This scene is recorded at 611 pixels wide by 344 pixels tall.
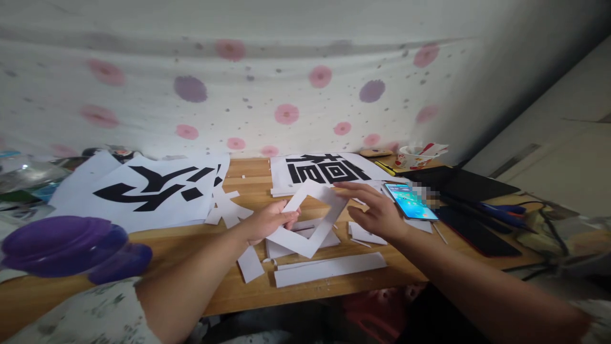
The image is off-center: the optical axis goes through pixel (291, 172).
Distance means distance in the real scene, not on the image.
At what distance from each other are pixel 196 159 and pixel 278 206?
545 millimetres

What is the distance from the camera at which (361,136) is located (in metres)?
0.681

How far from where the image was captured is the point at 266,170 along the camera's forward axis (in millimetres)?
578

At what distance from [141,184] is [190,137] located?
26.4 centimetres

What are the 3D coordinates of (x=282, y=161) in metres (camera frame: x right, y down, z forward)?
(-0.039, -0.062, 0.639)

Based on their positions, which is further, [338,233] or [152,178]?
[152,178]

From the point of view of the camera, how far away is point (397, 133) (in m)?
0.694

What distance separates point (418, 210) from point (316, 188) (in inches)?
11.87

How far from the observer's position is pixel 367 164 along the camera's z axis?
1.956 feet

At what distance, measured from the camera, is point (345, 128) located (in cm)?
64.1

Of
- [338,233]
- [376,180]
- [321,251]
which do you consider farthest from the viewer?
[376,180]

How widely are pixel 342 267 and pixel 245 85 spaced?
0.661 m

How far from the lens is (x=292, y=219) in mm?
265

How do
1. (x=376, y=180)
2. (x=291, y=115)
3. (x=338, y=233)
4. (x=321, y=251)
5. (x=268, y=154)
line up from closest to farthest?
1. (x=321, y=251)
2. (x=338, y=233)
3. (x=376, y=180)
4. (x=291, y=115)
5. (x=268, y=154)

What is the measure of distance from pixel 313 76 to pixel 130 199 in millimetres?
722

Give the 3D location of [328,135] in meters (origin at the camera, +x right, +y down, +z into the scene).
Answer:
(0.157, -0.210, 0.646)

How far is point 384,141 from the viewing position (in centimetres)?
72.0

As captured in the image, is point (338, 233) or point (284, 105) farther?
point (284, 105)

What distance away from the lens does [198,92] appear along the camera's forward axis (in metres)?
0.464

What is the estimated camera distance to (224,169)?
22.56 inches

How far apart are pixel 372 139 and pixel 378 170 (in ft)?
0.811

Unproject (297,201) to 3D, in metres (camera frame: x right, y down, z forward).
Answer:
(0.010, 0.072, 0.281)

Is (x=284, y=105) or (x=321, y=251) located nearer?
(x=321, y=251)
